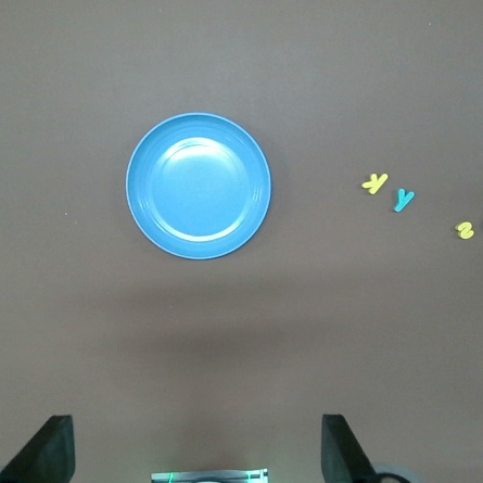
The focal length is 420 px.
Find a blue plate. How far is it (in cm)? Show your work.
Pixel: (199, 176)
Endpoints: (198, 113), (198, 258)
Size in pixels = 258 - 113 = 145 px
Physical size ≈ 19.7 cm
Depth = focal length × physical size / size in pixels = 420 × 19.7 / 145 = 57.1 cm
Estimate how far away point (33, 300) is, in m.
0.630
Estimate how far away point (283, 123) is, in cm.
57.9
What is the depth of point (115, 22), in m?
0.550
